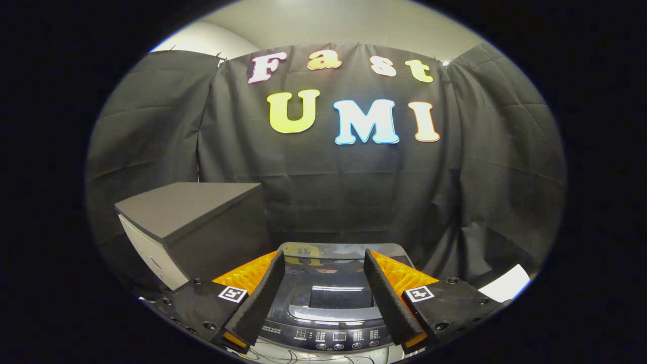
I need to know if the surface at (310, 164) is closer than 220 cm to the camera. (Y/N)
Y.
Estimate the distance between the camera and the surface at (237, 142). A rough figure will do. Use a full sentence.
The surface at (237, 142) has a depth from the camera of 84 cm.
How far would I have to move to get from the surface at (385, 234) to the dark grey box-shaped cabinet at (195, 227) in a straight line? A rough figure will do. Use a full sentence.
From the surface at (385, 234) to the dark grey box-shaped cabinet at (195, 227) it is 96 cm.
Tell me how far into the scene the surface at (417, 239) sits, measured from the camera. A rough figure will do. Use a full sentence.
In this image, the depth of the surface at (417, 239) is roughly 93 cm.
